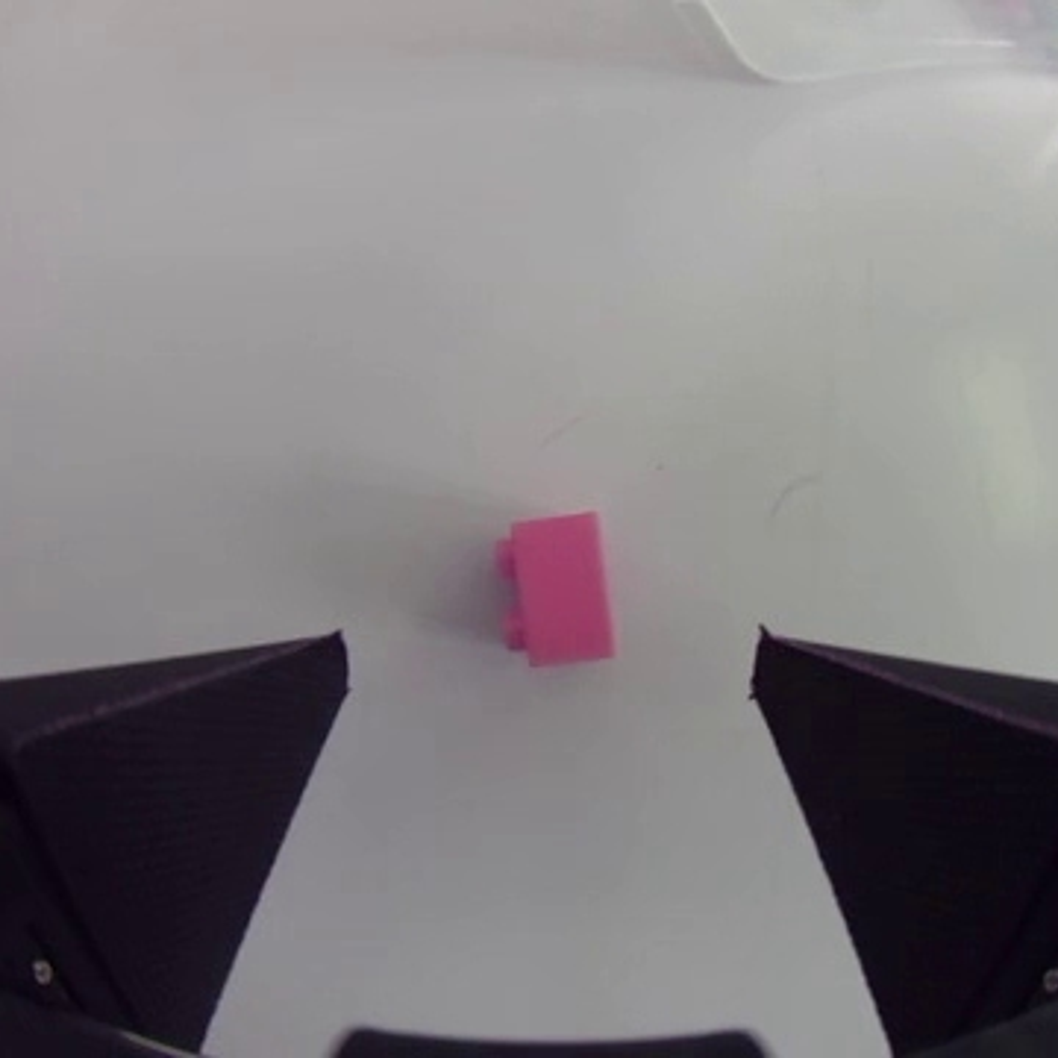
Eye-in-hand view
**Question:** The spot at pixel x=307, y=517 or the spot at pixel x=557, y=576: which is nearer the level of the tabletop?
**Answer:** spot at pixel x=307, y=517

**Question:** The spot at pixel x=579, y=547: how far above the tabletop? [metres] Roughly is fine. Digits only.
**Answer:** 0.03

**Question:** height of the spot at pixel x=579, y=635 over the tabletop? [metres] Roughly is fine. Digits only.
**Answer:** 0.03

